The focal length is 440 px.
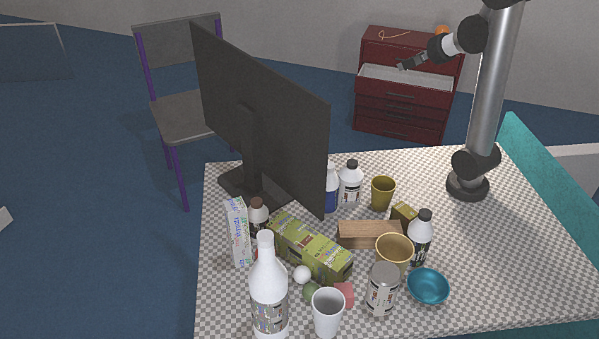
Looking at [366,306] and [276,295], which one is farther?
[366,306]

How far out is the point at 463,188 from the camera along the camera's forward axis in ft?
4.044

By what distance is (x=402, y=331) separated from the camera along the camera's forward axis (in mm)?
937

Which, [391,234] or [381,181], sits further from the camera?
[381,181]

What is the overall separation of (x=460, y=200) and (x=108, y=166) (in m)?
2.050

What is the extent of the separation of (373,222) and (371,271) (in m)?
0.223

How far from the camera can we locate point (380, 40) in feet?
7.929

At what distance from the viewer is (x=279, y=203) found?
1.216 m

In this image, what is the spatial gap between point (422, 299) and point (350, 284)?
0.559ft

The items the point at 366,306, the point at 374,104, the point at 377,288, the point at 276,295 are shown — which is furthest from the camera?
the point at 374,104

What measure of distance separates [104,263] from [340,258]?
4.751ft

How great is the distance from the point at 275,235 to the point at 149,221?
4.454 feet

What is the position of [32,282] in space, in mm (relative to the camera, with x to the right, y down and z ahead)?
(-1184, 503, 1934)

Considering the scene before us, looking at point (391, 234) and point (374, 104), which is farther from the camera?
point (374, 104)

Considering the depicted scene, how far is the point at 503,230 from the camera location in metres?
1.159

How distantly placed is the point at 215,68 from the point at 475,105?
682 millimetres

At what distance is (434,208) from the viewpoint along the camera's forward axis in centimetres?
121.9

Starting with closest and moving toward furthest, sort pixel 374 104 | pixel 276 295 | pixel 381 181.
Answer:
pixel 276 295 < pixel 381 181 < pixel 374 104

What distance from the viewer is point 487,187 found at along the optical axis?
123.5 cm

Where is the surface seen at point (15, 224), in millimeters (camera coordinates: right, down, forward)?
(-1431, 276, 2197)

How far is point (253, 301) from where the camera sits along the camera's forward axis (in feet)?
2.719

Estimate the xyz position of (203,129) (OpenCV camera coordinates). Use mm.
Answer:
(-452, -187, 2041)

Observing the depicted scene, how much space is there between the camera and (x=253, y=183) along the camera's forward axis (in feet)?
4.012
